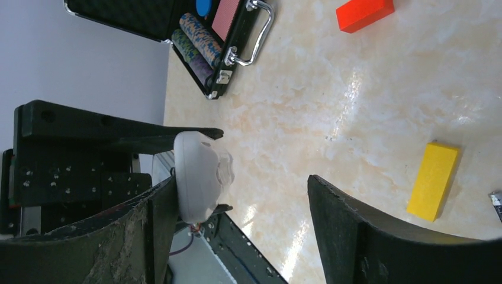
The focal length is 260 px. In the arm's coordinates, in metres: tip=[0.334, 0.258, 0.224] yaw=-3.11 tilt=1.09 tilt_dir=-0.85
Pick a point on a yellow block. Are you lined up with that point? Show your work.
Yellow block: at (440, 155)
Spot straight below the gripper: (244, 179)
Gap right in the picture ≈ 0.050 m
Gap up in the picture ≈ 0.001 m
Picture right, in the arm's axes = (cos(yaw), sin(yaw)) = (cos(-3.11), sin(-3.11)) = (-1.000, -0.032)
Picture up, in the arm's axes = (-sin(yaw), cos(yaw)) = (0.032, -1.000)
Move = gap right * picture right + gap up * picture up = 0.050 * (-1.000, -0.032) + 0.001 * (0.032, -1.000) = (-0.050, -0.003) m
Target = tip + move = (0.334, 0.258) + (-0.050, -0.003) = (0.284, 0.255) m
Distance to move = sqrt((-0.050)^2 + (-0.003)^2) = 0.050 m
Lined up (within 0.02 m)? 0.050 >= 0.02, so no
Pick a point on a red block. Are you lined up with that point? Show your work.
Red block: at (361, 12)
Spot straight below the gripper: (244, 179)
Gap right in the picture ≈ -0.025 m (as if seen from straight overhead; perspective puts the point's pixel right of the landing spot)
Gap up in the picture ≈ 0.145 m
Picture right, in the arm's axes = (cos(yaw), sin(yaw)) = (cos(-3.11), sin(-3.11)) = (-1.000, -0.032)
Picture up, in the arm's axes = (-sin(yaw), cos(yaw)) = (0.032, -1.000)
Move = gap right * picture right + gap up * picture up = -0.025 * (-1.000, -0.032) + 0.145 * (0.032, -1.000) = (0.030, -0.144) m
Target = tip + move = (0.334, 0.258) + (0.030, -0.144) = (0.364, 0.114) m
Distance to move = sqrt(0.030^2 + (-0.144)^2) = 0.147 m
Lined up (within 0.02 m)? 0.147 >= 0.02, so no
